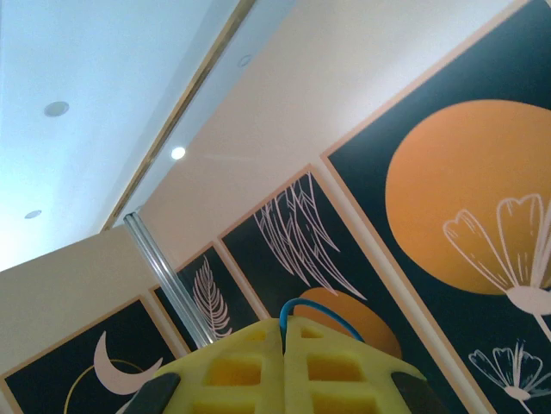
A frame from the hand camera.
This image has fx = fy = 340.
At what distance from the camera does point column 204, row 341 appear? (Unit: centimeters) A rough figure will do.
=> about 94cm
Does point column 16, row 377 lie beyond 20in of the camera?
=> yes
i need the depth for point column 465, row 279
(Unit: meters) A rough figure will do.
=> about 0.48m
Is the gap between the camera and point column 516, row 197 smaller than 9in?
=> no
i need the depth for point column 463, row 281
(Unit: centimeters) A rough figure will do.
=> about 49cm
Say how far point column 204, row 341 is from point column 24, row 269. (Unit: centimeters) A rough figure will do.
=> about 47cm
